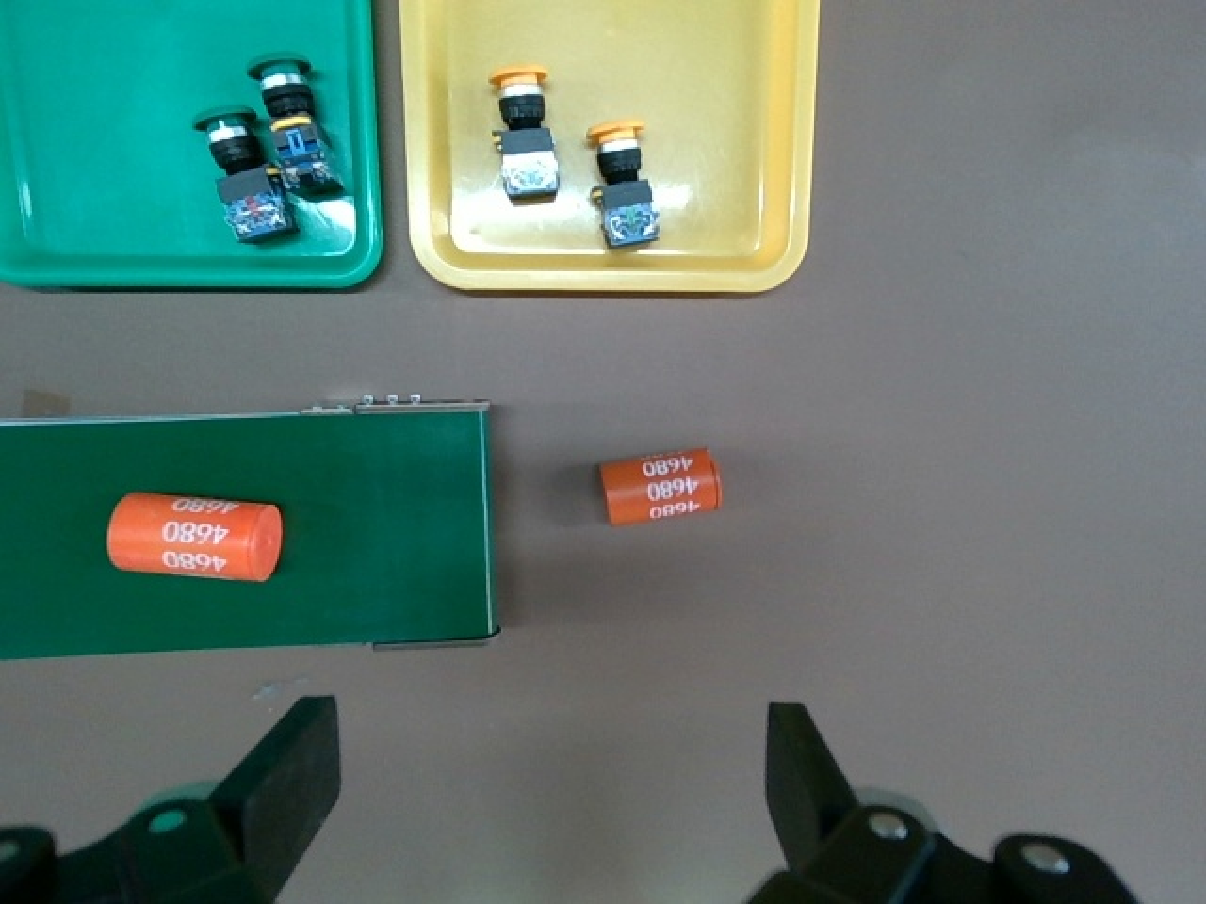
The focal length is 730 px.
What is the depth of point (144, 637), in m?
0.46
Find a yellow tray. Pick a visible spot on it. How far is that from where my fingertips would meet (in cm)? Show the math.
Where the fingertips would meet: at (559, 720), depth ≈ 16.4 cm
Yellow tray: at (718, 74), depth ≈ 49.4 cm
Forward = object depth - fingertip depth = 49.4 - 16.4 = 33.0 cm
Right of the fingertips ≈ 8.6 cm
Down from the fingertips ≈ -32.0 cm
Total distance = sqrt(forward^2 + right^2 + down^2) = sqrt(33.0^2 + 8.6^2 + (-32.0)^2) = 46.8 cm
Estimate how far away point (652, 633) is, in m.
0.56
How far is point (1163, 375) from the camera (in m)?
0.56
